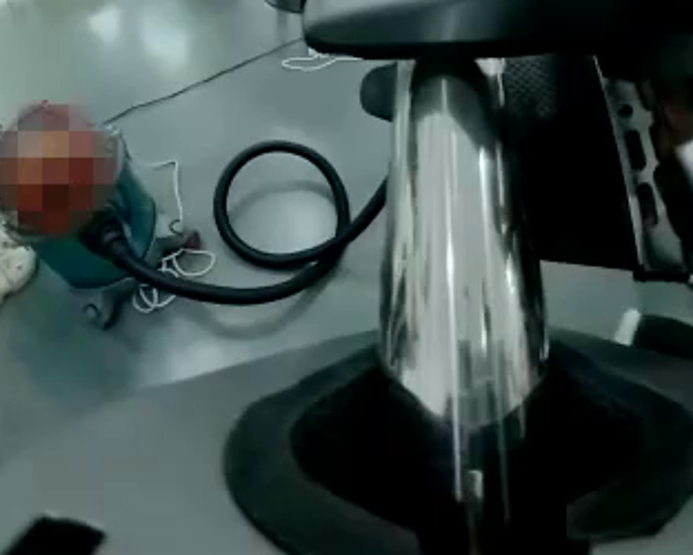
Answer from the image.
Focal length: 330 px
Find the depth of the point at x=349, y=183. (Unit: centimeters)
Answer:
The camera depth at the point at x=349, y=183 is 110.4cm.
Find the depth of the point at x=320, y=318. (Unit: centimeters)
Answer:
The camera depth at the point at x=320, y=318 is 94.5cm.
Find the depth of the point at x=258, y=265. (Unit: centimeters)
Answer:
The camera depth at the point at x=258, y=265 is 99.4cm.
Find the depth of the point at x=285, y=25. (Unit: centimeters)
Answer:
The camera depth at the point at x=285, y=25 is 146.3cm.
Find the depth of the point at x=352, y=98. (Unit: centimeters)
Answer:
The camera depth at the point at x=352, y=98 is 125.6cm.
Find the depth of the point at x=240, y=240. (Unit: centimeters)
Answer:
The camera depth at the point at x=240, y=240 is 98.4cm.
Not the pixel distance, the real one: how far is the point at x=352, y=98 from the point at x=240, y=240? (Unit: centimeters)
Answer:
The vector from the point at x=352, y=98 to the point at x=240, y=240 has a length of 73.4cm.
